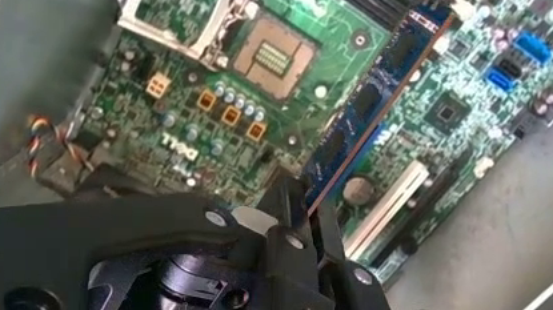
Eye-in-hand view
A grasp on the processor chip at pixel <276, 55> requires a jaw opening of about 3.9 centimetres.
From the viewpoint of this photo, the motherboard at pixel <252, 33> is 31.3 centimetres away.
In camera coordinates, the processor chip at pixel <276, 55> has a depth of 32.1 centimetres.
